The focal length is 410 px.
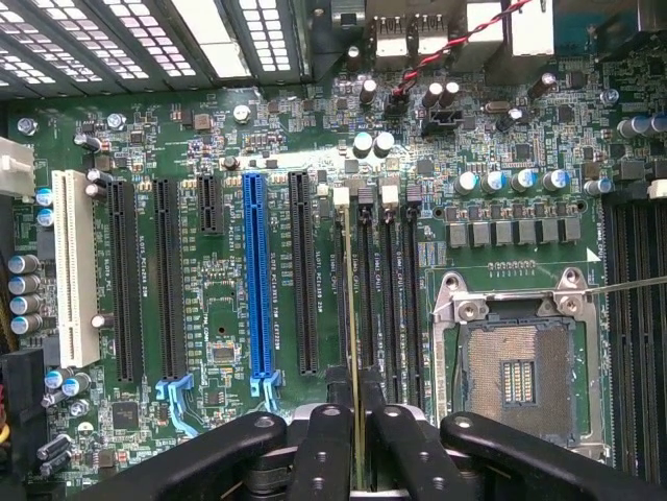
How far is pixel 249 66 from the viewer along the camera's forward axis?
6.78 inches

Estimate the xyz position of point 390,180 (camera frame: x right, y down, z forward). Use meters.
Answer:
(0.026, -0.034, 0.187)

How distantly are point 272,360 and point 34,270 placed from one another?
0.118 m

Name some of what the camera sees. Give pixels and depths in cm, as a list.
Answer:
- motherboard (224,303): 19.0 cm

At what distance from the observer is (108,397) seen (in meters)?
0.190

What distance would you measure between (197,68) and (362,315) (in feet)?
0.420

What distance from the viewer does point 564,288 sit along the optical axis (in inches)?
7.42

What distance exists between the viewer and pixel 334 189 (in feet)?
0.562

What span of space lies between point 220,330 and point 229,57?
11.8cm

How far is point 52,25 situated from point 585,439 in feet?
0.887

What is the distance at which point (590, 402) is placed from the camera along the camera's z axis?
188 millimetres

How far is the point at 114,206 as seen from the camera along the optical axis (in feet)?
0.601

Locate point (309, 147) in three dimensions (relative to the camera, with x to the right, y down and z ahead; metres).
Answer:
(-0.011, -0.050, 0.190)

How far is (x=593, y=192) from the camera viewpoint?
0.187 metres

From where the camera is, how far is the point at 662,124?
184 millimetres
